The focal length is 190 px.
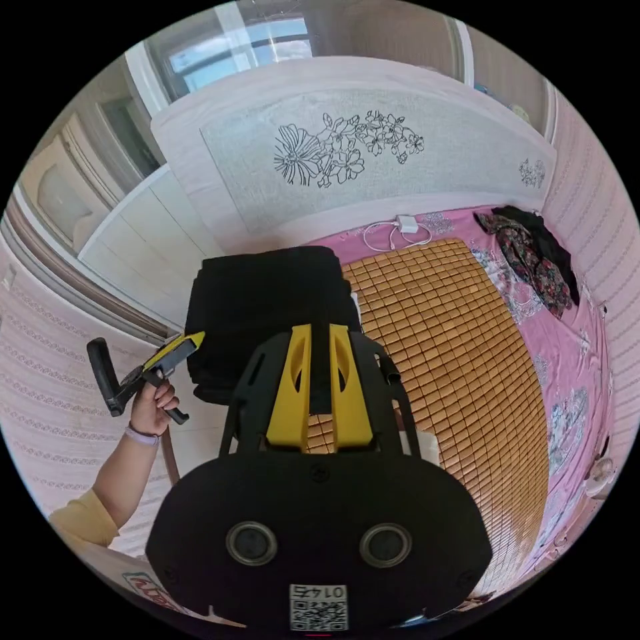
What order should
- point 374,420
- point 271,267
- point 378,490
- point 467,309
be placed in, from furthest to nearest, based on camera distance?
point 467,309, point 271,267, point 374,420, point 378,490

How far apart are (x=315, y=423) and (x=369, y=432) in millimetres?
359

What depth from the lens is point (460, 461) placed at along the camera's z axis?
28.9 cm

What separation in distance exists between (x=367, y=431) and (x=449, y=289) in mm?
554

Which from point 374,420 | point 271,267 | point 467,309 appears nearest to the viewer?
point 374,420

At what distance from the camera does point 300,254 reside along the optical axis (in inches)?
11.79

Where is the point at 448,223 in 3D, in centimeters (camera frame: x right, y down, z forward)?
(50.1, -40.0, 56.3)

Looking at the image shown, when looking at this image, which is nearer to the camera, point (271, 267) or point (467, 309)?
point (271, 267)

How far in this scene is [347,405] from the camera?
0.070 meters

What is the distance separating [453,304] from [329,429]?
45.5 centimetres

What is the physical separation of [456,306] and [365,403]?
1.708ft

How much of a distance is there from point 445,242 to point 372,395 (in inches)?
27.46

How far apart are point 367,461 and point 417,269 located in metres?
0.568

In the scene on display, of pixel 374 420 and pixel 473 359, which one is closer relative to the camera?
pixel 374 420

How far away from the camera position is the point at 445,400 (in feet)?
1.160

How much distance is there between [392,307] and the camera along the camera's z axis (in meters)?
0.459

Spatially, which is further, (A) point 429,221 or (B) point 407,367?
(A) point 429,221

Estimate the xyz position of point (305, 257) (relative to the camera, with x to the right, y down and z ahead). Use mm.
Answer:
(-24, -113, 296)

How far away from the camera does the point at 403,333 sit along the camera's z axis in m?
0.429

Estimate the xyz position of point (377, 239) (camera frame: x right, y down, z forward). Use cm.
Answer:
(18.7, -28.4, 55.9)

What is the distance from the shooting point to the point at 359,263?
0.528 meters

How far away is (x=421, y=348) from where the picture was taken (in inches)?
16.06

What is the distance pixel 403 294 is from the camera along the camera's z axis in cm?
47.0
